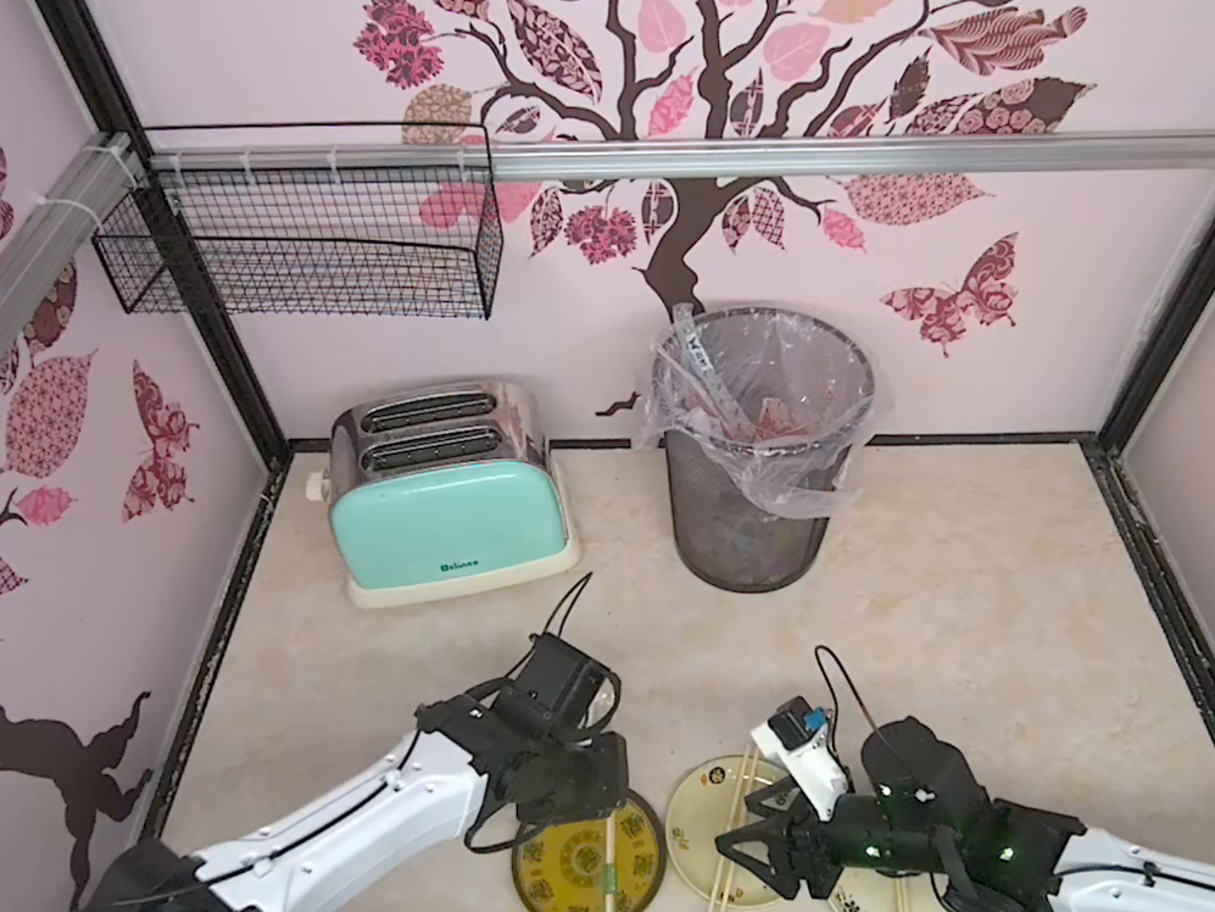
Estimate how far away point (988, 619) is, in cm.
105.9
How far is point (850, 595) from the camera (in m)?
1.091
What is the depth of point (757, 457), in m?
0.854
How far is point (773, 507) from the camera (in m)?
0.916
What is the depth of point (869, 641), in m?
1.049
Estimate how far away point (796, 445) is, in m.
0.856
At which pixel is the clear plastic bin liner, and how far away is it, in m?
(787, 398), 1.059 m
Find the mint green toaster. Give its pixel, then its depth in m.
(442, 490), 0.942 m
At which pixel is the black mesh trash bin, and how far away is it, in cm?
(762, 412), 109.6 cm
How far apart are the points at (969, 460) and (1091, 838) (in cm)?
71.7
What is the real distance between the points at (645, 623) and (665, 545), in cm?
11.4
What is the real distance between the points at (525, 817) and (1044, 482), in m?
0.842
